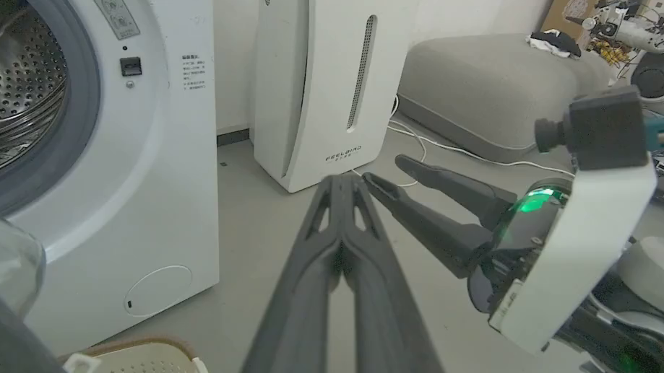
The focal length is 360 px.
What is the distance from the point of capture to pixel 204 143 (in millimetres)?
523

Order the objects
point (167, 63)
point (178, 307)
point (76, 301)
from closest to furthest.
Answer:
point (167, 63)
point (76, 301)
point (178, 307)

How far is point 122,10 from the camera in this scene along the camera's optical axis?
1.245 ft

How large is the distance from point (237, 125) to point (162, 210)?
2.196 feet

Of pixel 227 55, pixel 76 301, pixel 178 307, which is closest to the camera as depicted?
pixel 76 301

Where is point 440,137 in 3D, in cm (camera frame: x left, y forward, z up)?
(-46.3, 148.6, 21.0)

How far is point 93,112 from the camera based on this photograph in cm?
42.5

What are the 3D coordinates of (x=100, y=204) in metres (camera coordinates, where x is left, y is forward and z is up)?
(0.317, 0.493, -0.025)

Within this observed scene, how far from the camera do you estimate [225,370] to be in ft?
2.055

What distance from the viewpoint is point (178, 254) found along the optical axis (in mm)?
620

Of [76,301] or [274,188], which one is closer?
[76,301]

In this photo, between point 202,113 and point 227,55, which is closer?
point 202,113

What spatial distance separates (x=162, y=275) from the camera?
2.044ft

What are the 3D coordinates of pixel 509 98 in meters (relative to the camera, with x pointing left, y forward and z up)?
(-0.652, 1.248, 0.324)

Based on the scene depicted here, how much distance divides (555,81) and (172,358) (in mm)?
1505

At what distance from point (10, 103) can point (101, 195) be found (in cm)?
32.6

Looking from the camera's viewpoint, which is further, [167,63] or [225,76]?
[225,76]

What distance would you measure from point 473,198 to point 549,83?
133.3cm

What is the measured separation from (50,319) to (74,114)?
0.319 m

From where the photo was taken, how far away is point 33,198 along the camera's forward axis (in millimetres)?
438

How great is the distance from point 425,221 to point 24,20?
761 millimetres

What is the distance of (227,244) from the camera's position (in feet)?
2.809

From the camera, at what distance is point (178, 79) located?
17.64 inches
